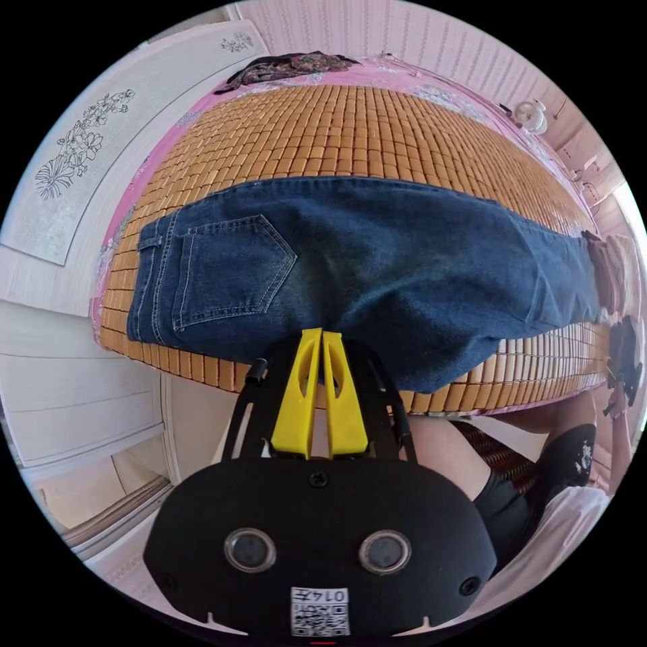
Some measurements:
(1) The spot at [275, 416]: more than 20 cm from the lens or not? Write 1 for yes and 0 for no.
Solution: 0
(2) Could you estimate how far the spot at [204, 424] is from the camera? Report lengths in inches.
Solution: 28.3 in
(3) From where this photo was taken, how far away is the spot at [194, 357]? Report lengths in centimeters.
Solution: 20.4 cm
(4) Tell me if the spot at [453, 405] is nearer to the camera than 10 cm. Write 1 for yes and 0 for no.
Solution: 0
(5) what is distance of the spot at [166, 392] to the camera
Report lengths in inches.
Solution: 28.2 in
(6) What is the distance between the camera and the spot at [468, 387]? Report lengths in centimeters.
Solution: 18.4 cm
